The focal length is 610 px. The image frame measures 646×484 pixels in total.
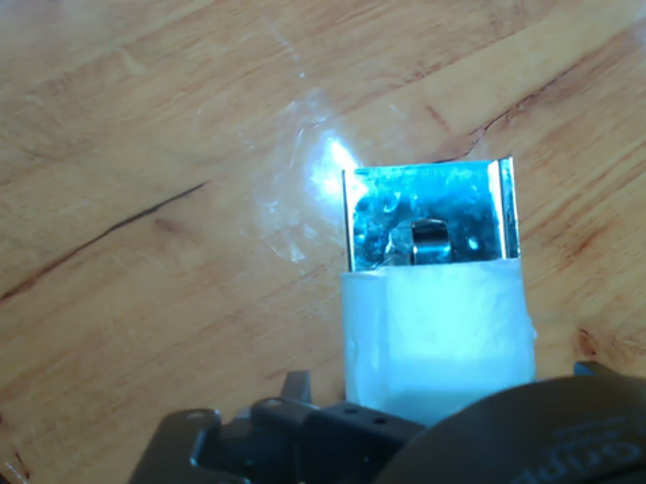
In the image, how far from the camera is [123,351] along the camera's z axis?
38.2 cm

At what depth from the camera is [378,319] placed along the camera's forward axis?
269mm

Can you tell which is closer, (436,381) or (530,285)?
(436,381)

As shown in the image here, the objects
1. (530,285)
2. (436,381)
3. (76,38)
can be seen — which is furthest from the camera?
(76,38)

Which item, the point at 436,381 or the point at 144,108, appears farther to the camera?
the point at 144,108

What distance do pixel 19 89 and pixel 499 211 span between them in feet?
1.028

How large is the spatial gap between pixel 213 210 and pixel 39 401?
15.9cm

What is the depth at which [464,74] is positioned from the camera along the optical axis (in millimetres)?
379

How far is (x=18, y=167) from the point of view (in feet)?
1.291

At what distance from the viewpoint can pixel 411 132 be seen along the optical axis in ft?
1.245

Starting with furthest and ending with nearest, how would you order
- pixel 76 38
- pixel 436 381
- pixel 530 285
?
pixel 76 38 → pixel 530 285 → pixel 436 381

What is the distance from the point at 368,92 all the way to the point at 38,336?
0.257m

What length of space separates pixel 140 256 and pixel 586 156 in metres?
0.283

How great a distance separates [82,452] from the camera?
37.9cm

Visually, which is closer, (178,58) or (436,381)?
(436,381)

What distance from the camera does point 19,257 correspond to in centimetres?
38.9

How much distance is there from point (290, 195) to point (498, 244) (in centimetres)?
13.2

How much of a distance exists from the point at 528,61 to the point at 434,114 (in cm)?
6.7

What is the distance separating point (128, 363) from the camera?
381 millimetres

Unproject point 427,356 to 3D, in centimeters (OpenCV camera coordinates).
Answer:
(4.4, 4.9, 25.6)

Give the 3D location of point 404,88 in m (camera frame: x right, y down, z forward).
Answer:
(0.051, -0.097, 0.381)

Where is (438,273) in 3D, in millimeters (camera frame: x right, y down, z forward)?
(49, 14, 258)

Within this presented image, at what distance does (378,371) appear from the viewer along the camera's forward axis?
26.8cm
